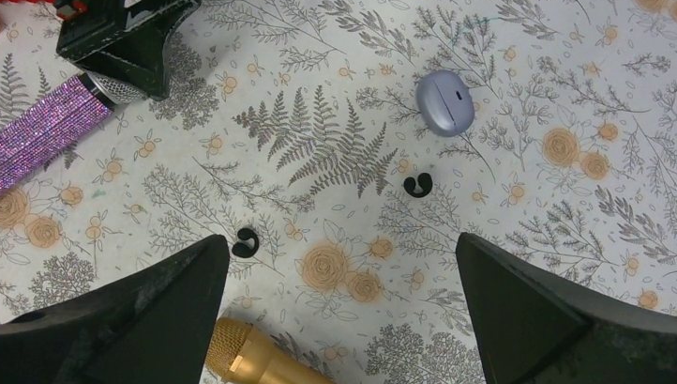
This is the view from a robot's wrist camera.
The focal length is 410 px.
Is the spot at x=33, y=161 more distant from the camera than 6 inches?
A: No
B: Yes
B: Yes
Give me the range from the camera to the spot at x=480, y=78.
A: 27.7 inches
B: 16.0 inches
B: 16.0 inches
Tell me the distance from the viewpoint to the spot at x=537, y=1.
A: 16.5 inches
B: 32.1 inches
A: 16.5 inches
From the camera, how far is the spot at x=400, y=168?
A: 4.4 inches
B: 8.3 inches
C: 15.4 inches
C: 15.4 inches
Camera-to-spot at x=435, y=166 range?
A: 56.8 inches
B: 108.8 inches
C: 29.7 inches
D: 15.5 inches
D: 15.5 inches
